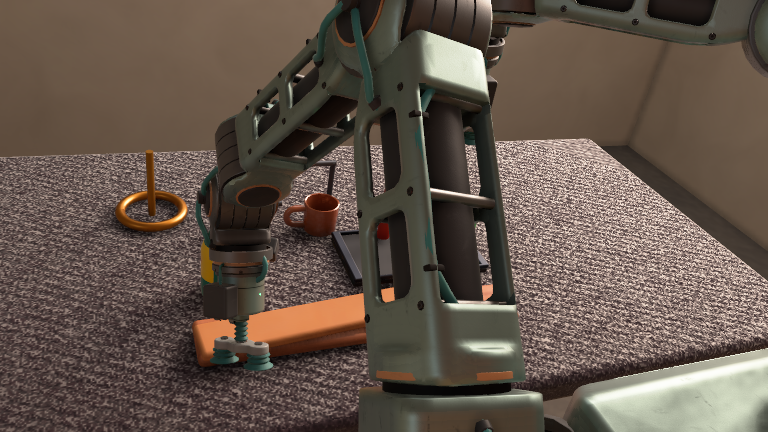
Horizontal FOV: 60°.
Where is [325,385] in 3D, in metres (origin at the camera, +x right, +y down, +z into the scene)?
(-0.076, 0.220, 0.866)

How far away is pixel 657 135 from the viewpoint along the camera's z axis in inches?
136.66

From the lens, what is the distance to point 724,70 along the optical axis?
10.058 feet

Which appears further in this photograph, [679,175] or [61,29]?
[679,175]

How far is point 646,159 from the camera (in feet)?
11.663

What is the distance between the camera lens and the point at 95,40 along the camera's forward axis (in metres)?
2.431

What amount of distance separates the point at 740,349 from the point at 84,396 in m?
0.972

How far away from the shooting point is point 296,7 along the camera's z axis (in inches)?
103.12

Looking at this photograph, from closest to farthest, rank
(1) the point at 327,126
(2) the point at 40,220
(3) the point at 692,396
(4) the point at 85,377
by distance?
(3) the point at 692,396
(1) the point at 327,126
(4) the point at 85,377
(2) the point at 40,220

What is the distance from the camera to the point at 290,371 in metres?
0.878

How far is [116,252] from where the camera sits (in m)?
1.029

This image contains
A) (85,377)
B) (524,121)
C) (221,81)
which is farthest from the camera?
(524,121)

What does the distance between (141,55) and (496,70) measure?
1.557 meters

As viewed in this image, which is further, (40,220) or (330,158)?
(330,158)

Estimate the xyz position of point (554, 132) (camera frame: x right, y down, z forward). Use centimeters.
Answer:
(88.0, -43.1, 344.5)

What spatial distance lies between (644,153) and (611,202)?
2359mm

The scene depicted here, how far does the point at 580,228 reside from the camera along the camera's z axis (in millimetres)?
1301

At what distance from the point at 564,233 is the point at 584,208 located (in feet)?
0.414

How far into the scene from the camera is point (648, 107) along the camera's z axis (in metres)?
3.516

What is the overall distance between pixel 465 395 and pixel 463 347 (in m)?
0.027

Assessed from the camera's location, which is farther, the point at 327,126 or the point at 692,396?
the point at 327,126

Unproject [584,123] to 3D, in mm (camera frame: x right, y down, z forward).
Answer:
(1046, -483, 3482)

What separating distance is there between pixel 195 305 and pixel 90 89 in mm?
1877
